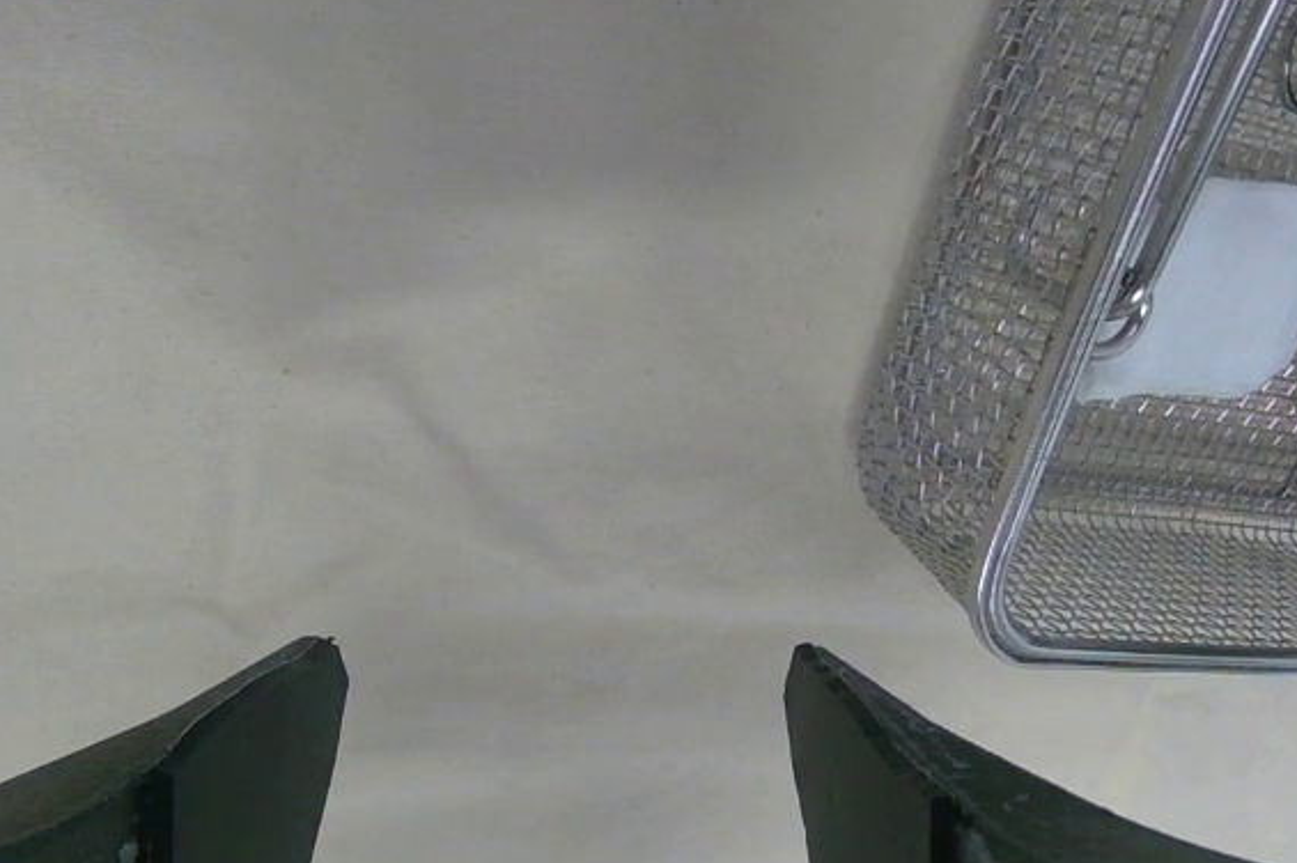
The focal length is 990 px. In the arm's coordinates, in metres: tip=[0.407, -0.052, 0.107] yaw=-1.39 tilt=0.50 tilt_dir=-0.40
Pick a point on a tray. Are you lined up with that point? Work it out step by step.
Tray: at (1238, 657)
Spot straight below the gripper: (463, 442)
Gap right in the image ≈ 0.170 m
Gap up in the image ≈ -0.045 m
Image right, in the arm's axes = (cos(yaw), sin(yaw)) = (cos(-1.39), sin(-1.39)) = (0.180, -0.984)
Image up, in the arm's axes = (-sin(yaw), cos(yaw)) = (0.984, 0.180)
Move = gap right × image right + gap up × image up = 0.170 × (0.180, -0.984) + (-0.045) × (0.984, 0.180) = (-0.014, -0.175) m
Target = tip + move = (0.407, -0.052) + (-0.014, -0.175) = (0.393, -0.227) m
Distance to move = √((-0.014)² + (-0.175)²) = 0.176 m
Lined up (within 0.02 m)? 0.176 ≥ 0.02, so no
